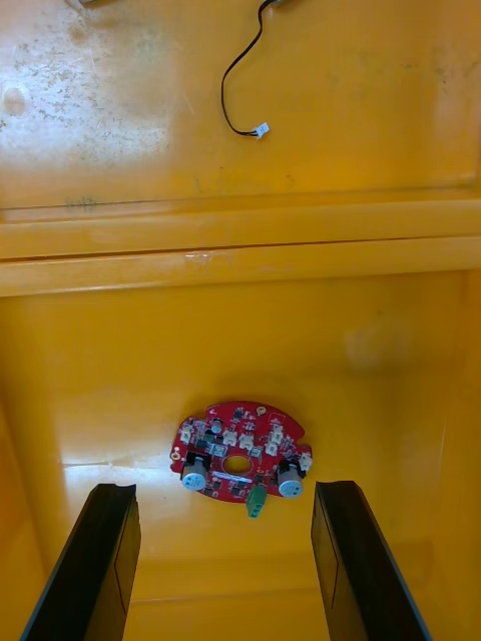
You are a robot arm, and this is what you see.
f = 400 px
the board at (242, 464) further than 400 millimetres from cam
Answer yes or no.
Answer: no
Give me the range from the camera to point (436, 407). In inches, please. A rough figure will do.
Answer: 11 inches
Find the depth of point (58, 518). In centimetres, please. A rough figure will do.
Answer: 29 centimetres
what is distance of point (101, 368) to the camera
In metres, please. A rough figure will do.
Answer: 0.25 metres
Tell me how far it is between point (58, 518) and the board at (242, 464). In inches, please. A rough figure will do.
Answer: 6 inches
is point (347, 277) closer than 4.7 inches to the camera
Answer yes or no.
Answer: no
